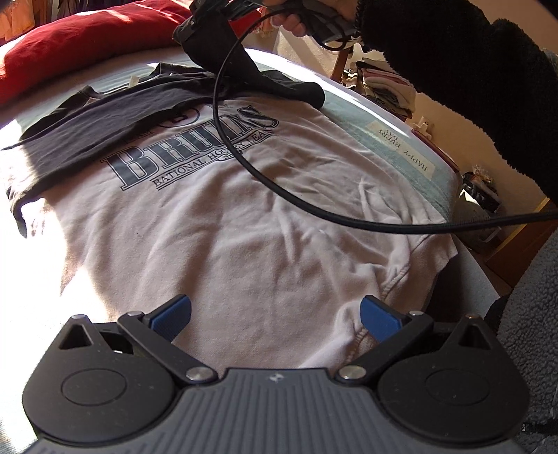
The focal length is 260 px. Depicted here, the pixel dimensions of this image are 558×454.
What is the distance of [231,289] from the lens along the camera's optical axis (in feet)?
0.608

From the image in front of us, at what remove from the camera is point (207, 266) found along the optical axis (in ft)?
0.627

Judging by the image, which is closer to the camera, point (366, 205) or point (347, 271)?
point (347, 271)

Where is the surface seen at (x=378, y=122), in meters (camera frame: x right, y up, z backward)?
(0.221, 0.247, -0.493)

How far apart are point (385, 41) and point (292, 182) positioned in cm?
19.2

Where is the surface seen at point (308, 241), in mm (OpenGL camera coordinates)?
(27, -4, -219)

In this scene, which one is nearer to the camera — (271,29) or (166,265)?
(166,265)

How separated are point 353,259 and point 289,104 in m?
0.293

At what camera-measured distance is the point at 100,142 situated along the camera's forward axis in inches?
9.09

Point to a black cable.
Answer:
(279, 189)

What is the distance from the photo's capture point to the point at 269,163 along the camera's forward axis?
0.895ft

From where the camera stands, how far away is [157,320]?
10.0 centimetres

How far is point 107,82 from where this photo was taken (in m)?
0.366

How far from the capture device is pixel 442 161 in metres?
0.499

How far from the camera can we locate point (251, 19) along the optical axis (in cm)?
70.9

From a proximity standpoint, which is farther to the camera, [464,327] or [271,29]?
[271,29]

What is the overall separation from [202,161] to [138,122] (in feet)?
0.337

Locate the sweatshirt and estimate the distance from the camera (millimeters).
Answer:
(244,217), 227 millimeters

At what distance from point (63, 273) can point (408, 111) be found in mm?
1292
